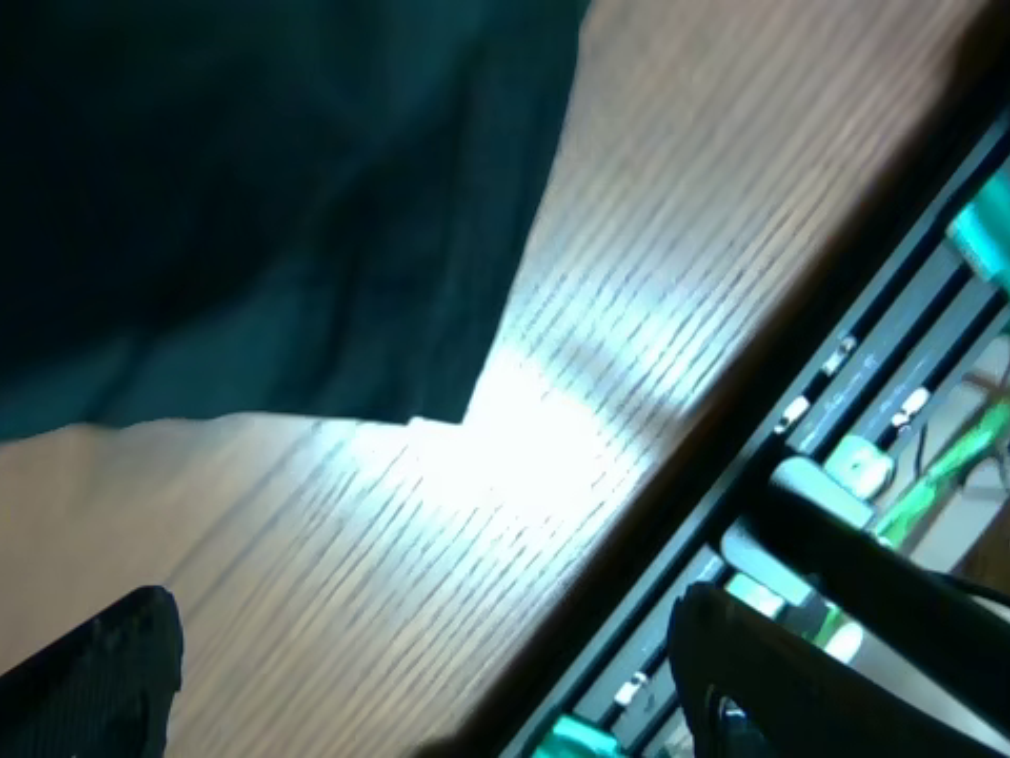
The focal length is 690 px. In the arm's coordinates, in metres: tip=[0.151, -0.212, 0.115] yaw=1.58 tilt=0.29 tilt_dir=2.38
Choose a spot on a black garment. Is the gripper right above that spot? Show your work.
Black garment: pixel (125, 211)
Where the gripper would land: (347, 392)
Error right in the picture ≈ -0.061 m
Error up in the picture ≈ 0.054 m
Picture right, in the arm's axes = (cos(yaw), sin(yaw)) = (cos(1.58), sin(1.58)) = (-0.009, 1.000)
Picture up, in the arm's axes = (-sin(yaw), cos(yaw)) = (-1.000, -0.009)
Move = error right × picture right + error up × picture up = -0.061 × (-0.009, 1.000) + 0.054 × (-1.000, -0.009) = (-0.053, -0.061) m
Goal = tip + move = (0.151, -0.212) + (-0.053, -0.061) = (0.098, -0.273) m
Distance to move = √((-0.053)² + (-0.061)²) = 0.081 m
Lined up (within 0.02 m)? 0.081 ≥ 0.02, so no
